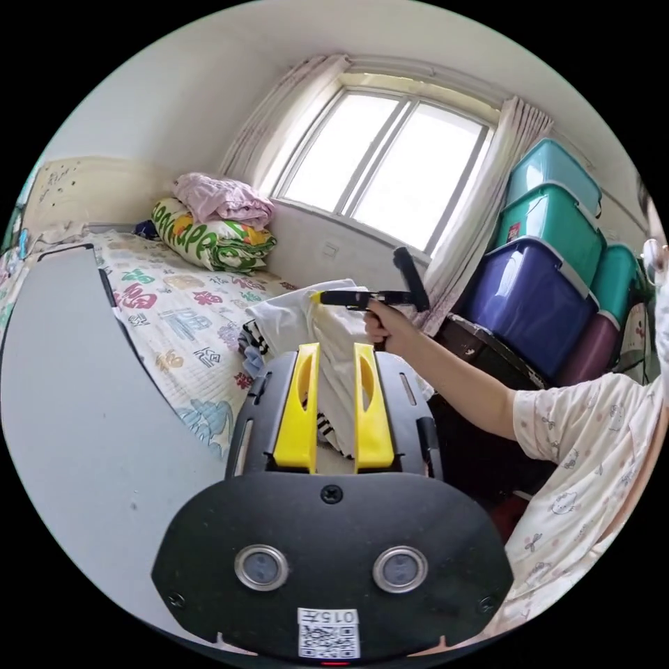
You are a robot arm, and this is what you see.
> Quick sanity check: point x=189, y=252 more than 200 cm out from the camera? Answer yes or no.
No
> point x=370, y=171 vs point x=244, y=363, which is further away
Point x=370, y=171
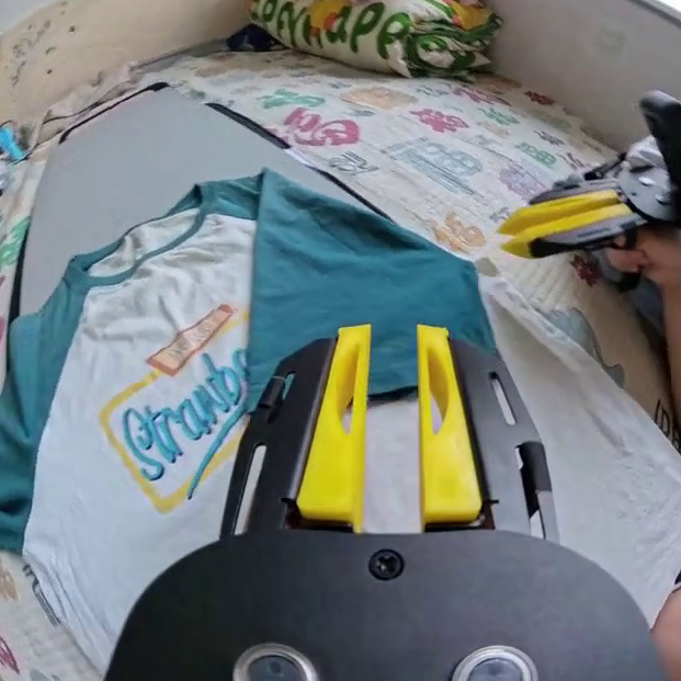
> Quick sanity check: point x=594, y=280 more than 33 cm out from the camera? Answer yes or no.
Yes
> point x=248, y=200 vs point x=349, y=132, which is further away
Point x=349, y=132
